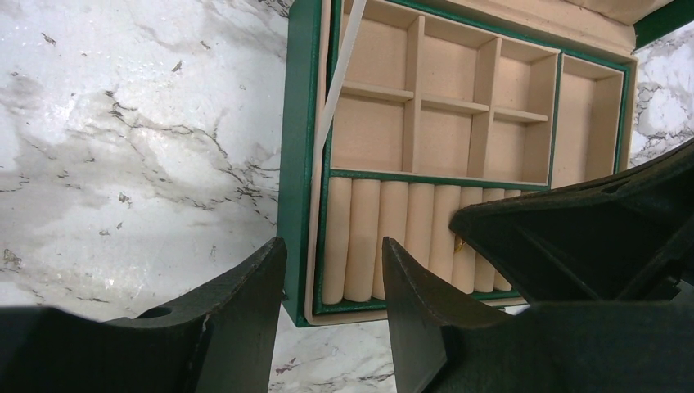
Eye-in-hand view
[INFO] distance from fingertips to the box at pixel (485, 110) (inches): 5
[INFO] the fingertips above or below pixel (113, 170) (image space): below
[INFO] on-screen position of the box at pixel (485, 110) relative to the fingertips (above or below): above
